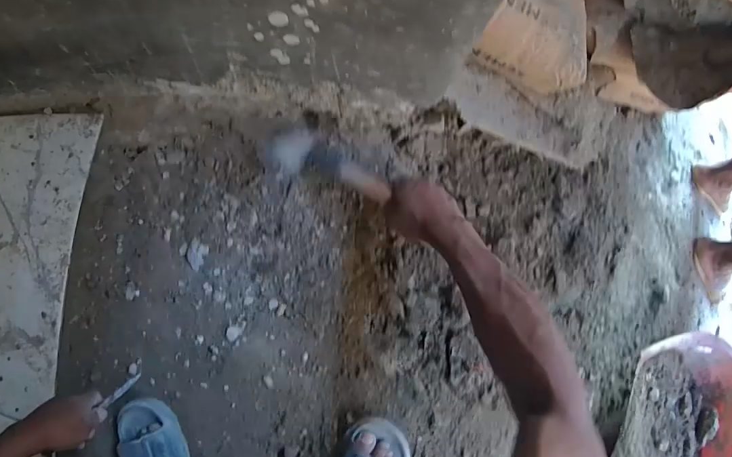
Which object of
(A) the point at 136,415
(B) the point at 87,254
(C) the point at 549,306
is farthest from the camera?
(C) the point at 549,306

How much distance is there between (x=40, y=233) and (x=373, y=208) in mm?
515

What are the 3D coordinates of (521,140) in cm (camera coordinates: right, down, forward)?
(22.1, -12.7, 55.1)

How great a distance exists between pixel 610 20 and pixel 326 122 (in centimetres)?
47.4

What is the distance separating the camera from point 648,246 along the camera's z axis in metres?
0.72

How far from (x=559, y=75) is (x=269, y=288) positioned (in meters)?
0.49

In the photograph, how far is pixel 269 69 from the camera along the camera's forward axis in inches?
15.69

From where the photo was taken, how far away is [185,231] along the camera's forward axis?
0.57 meters

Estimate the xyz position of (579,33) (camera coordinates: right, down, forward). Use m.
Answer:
(0.280, -0.254, 0.441)

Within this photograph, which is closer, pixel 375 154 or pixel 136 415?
pixel 136 415

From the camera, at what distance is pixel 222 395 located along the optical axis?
0.53 meters

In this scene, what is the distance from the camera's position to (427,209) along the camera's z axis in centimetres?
49.1

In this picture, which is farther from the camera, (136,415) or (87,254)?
(87,254)

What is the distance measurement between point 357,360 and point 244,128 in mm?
385

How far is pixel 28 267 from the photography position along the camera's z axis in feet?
1.57

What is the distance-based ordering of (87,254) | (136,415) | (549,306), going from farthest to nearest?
1. (549,306)
2. (87,254)
3. (136,415)

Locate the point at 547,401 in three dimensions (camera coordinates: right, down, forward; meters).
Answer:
(0.153, 0.133, 0.297)

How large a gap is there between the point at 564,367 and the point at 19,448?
53.9 centimetres

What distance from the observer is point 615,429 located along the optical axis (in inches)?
25.75

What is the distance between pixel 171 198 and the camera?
58.0 centimetres

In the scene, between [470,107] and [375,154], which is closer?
[470,107]

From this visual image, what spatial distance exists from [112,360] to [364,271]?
405 millimetres

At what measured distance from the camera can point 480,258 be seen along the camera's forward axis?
428 millimetres
